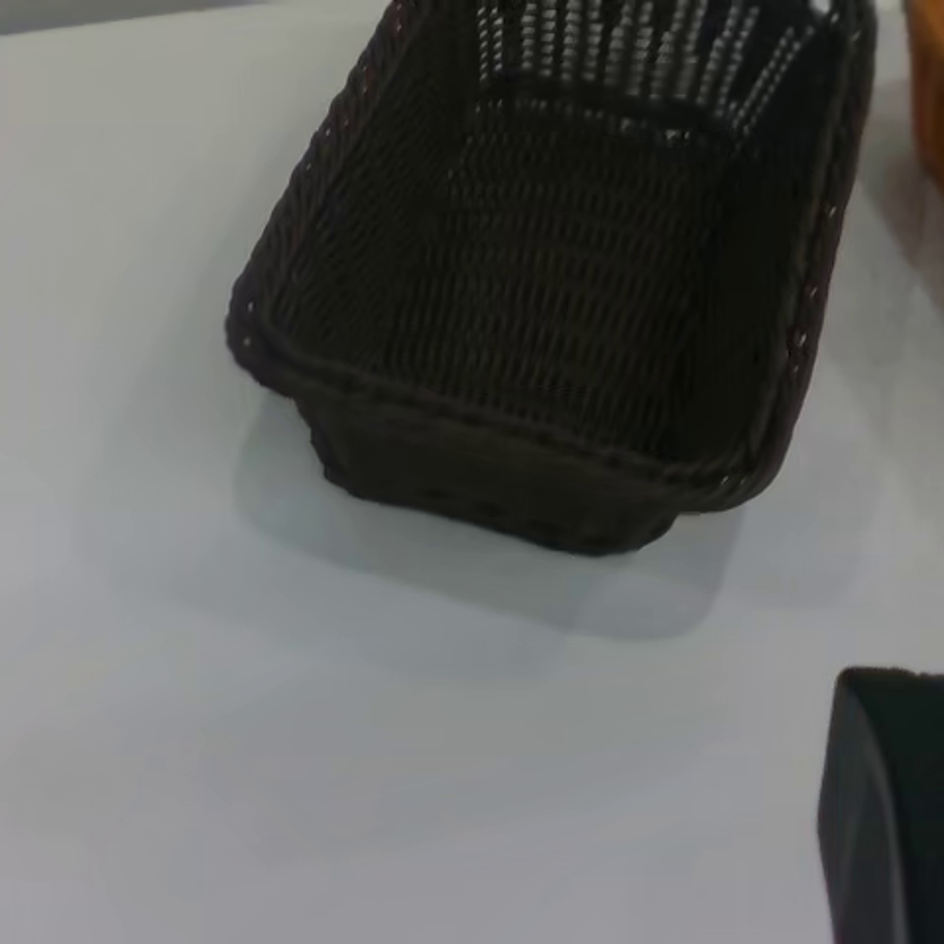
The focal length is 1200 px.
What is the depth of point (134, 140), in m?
0.612
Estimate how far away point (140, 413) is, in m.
0.515
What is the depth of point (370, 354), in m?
0.522
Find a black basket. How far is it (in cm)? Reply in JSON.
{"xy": [533, 286], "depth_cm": 55.0}
